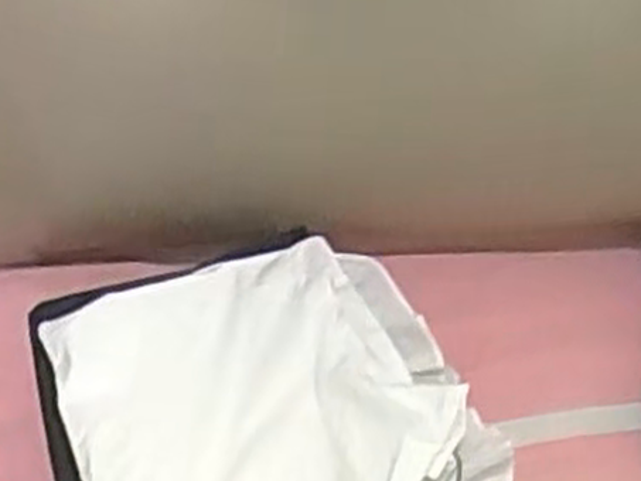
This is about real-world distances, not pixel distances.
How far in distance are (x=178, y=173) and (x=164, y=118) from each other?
0.057 m

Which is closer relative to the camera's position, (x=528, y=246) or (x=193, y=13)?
(x=193, y=13)

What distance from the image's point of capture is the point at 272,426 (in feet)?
2.567

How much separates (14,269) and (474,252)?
42.3cm

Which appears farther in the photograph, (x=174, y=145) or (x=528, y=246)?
(x=528, y=246)

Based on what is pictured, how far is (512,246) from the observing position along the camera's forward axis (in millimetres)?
1109

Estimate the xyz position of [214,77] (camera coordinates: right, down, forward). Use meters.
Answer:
(-0.083, -0.129, 0.917)

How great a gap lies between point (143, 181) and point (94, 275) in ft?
0.345

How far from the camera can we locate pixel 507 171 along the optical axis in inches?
41.09

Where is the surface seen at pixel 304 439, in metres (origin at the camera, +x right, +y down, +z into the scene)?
(-0.010, 0.135, 0.772)

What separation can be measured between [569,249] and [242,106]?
0.373 metres

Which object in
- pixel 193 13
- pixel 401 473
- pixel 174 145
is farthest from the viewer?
pixel 174 145

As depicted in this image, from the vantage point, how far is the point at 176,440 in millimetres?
778

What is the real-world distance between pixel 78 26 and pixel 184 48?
79mm

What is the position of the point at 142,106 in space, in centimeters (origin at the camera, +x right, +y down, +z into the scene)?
(-14.2, -10.8, 94.4)

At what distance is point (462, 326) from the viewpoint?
39.34 inches

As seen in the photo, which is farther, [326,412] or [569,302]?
[569,302]

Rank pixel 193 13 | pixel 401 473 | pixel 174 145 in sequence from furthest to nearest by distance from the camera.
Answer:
pixel 174 145 → pixel 193 13 → pixel 401 473

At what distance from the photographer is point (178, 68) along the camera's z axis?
0.912 m

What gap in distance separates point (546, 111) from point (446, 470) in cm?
37.5

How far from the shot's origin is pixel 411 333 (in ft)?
2.867

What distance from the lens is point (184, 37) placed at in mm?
887

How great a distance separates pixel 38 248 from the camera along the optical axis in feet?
3.364
